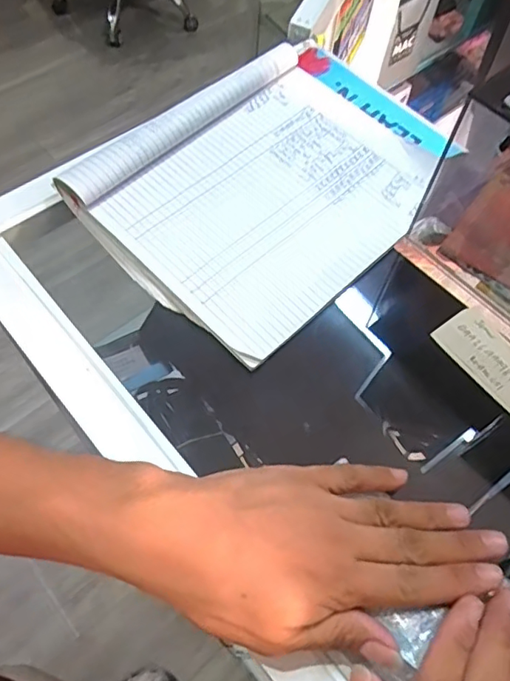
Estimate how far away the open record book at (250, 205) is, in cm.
44.8
